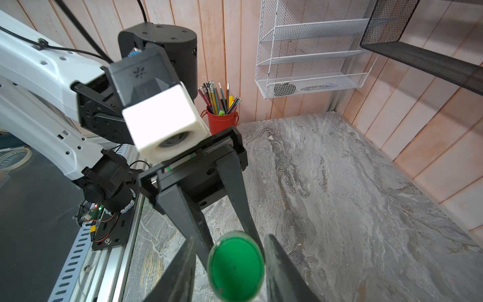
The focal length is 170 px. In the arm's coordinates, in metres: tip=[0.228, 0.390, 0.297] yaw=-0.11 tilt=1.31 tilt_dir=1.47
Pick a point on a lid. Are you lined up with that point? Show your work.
Lid: pixel (237, 266)
Spot straight below the gripper: (232, 245)
Error right in the picture ≈ 0.002 m
Error up in the picture ≈ -0.008 m
Picture right, in the arm's axes = (cos(yaw), sin(yaw)) = (cos(-0.11), sin(-0.11)) = (0.994, -0.110)
Picture up, in the arm's axes = (-sin(yaw), cos(yaw)) = (0.110, 0.994)
Move = error right · picture right + error up · picture up = 0.002 · (0.994, -0.110) + (-0.008) · (0.110, 0.994) = (0.001, -0.008) m
Goal = tip + move = (0.228, 0.390) + (0.001, -0.008) = (0.229, 0.382) m
Length of the move = √(0.001² + (-0.008)²) = 0.008 m
Lined up (within 0.02 m)? 0.008 < 0.02, so yes
